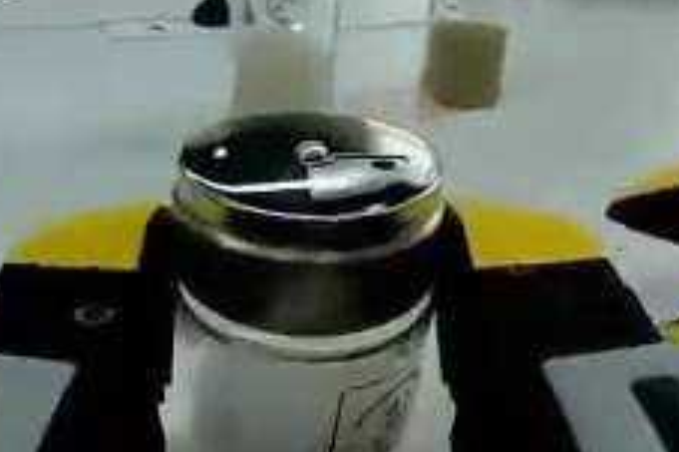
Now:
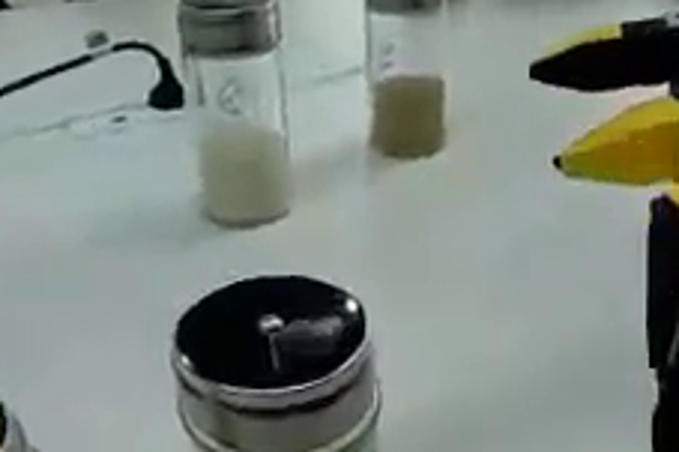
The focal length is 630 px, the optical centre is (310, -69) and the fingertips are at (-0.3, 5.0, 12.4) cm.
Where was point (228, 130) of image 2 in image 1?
[272, 43]
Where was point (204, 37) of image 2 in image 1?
out of view
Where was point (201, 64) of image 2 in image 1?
out of view
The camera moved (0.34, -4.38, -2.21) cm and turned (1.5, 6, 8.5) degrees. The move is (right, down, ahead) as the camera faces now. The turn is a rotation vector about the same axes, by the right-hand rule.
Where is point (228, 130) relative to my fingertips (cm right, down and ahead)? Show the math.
Same point in image 1: (272, 43)
Lens distortion: too large to triangulate
Depth ≈ 30.7 cm
Right of the camera ≈ -4.1 cm
Down from the camera ≈ 10.1 cm
Offset = (right, down, depth) - fingertips = (-4.1, 10.1, 30.7) - (-0.3, 5.0, 12.4) = (-3.8, 5.1, 18.3) cm
Between the fingers? no
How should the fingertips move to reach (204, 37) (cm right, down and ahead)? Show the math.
Same point in image 1: out of view, so can't triangulate
Depth ≈ 30.3 cm
Right of the camera = (x - centre x) * depth / focal length = (204 - 310) * 30.3 / 630 = -5.1 cm
Down from the camera = (y - centre y) * depth / focal length = (37 - (-69)) * 30.3 / 630 = 5.1 cm
Offset = (right, down, depth) - fingertips = (-5.1, 5.1, 30.3) - (-0.3, 5.0, 12.4) = (-4.8, 0.1, 17.9) cm
Between the fingers? no
